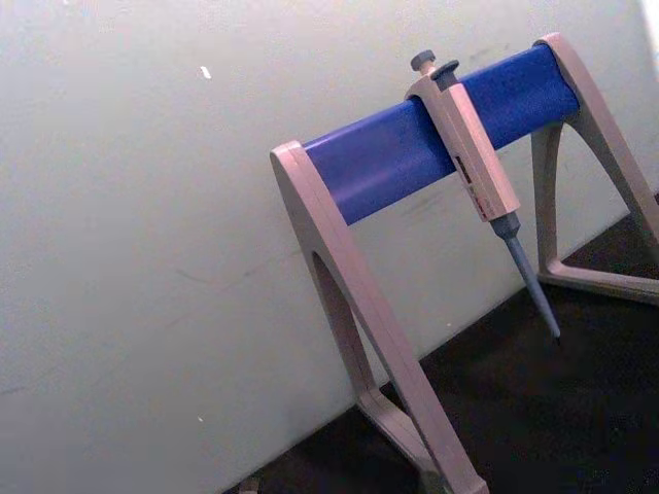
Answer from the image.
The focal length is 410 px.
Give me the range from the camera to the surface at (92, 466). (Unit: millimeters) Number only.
367
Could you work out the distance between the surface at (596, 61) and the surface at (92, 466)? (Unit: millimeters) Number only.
672
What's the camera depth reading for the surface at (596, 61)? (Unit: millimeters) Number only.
460
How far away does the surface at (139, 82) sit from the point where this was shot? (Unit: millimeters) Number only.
316
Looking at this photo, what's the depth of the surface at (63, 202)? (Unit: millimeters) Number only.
316
